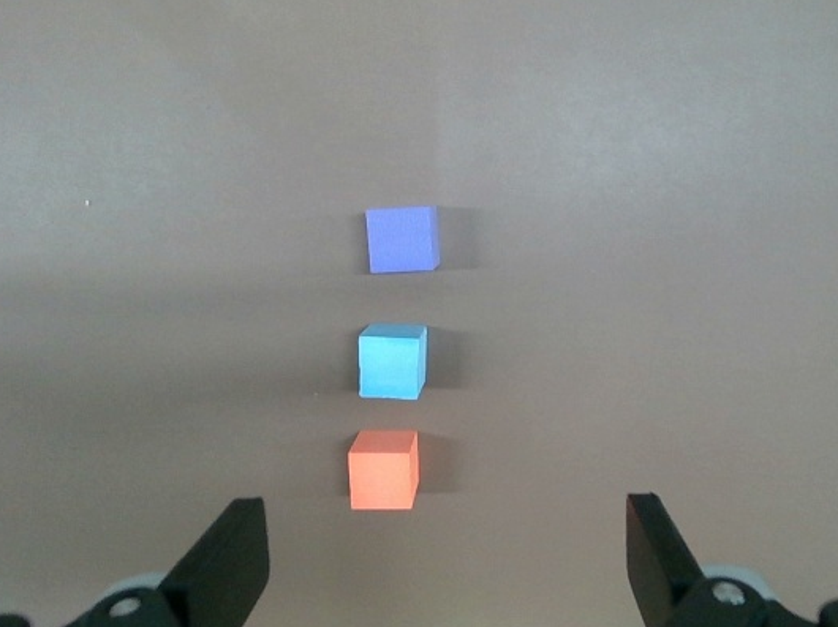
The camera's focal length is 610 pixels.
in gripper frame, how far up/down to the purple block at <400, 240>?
up: 5 cm
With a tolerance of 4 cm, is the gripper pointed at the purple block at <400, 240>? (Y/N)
N
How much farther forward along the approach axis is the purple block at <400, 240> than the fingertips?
41 cm
